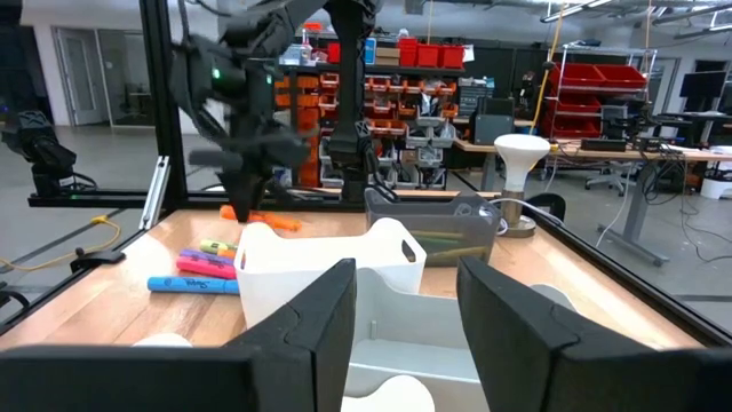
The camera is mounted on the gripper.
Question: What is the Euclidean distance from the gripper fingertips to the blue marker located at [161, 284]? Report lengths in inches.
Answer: 17.1in

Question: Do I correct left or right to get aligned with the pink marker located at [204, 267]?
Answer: left

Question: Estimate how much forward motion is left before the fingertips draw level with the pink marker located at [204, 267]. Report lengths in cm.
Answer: 32.9cm

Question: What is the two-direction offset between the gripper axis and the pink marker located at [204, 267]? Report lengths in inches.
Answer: 8.9in to the left, 7.3in down

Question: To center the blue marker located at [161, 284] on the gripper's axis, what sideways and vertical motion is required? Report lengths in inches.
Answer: 10.3in to the left, 7.4in down

